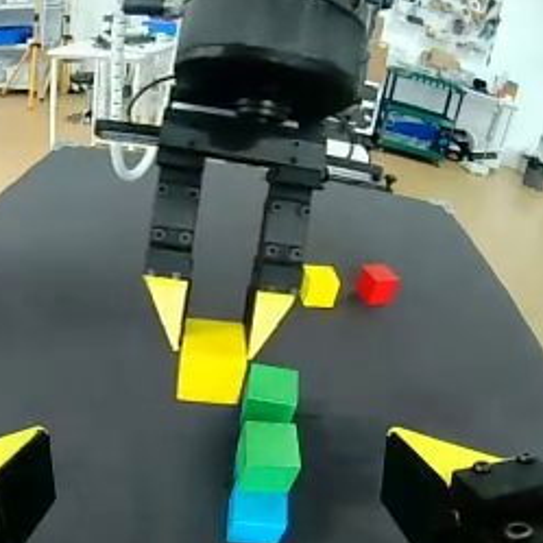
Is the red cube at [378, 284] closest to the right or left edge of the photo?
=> right
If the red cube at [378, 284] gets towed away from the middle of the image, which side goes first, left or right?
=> right
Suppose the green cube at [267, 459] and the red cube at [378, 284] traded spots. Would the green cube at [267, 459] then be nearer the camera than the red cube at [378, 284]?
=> no
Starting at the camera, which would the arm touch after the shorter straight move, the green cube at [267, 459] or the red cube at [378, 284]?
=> the green cube
